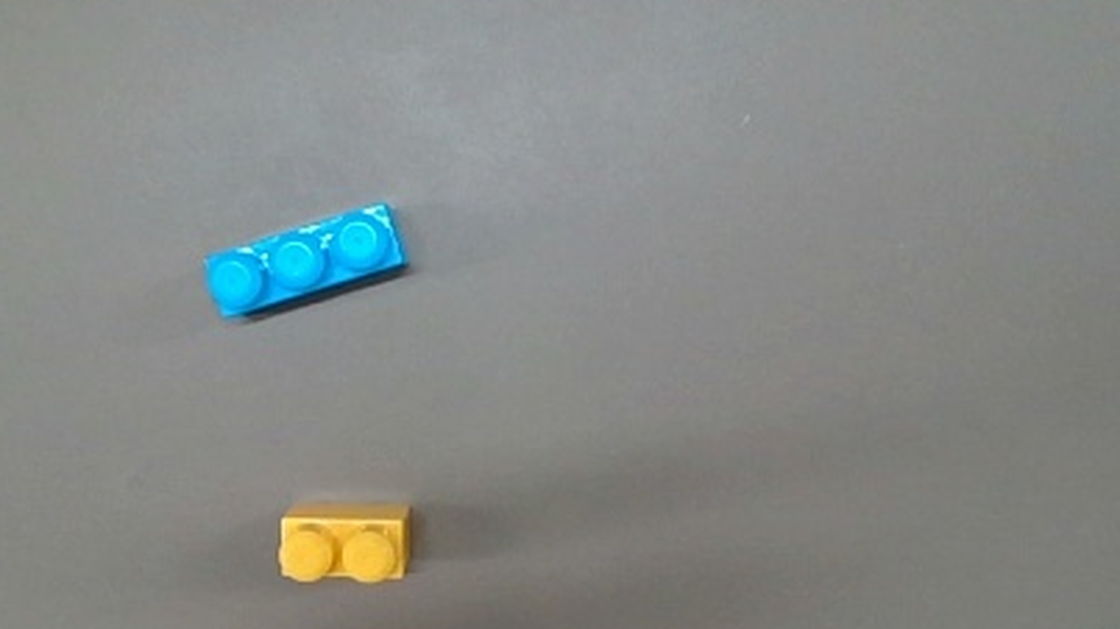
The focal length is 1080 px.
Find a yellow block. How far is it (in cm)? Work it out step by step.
Pixel: (327, 541)
Endpoints: (282, 544), (408, 544)
Apparent size = 408 - 282 = 126 px
Actual size ≈ 6.3 cm
Distance from the camera = focal length · actual size / apparent size = 1080 · 6.3 / 126 = 54.0 cm
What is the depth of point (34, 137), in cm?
56.1
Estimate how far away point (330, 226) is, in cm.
52.8
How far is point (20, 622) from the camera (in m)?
0.598
